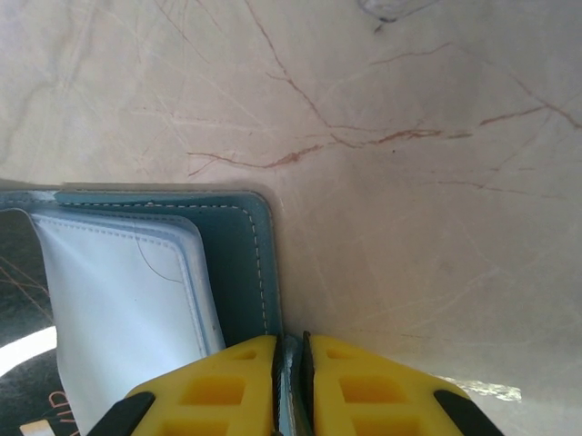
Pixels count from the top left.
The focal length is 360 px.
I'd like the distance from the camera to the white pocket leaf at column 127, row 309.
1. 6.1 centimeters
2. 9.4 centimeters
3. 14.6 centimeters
2
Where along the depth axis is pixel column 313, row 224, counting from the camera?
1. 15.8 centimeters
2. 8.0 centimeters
2
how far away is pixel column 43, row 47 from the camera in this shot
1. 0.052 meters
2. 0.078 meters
2
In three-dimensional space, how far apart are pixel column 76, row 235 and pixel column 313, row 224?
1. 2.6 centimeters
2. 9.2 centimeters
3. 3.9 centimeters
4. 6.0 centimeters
4
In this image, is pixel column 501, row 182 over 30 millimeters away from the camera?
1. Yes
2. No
1
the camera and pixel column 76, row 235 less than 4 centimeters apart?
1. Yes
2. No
2
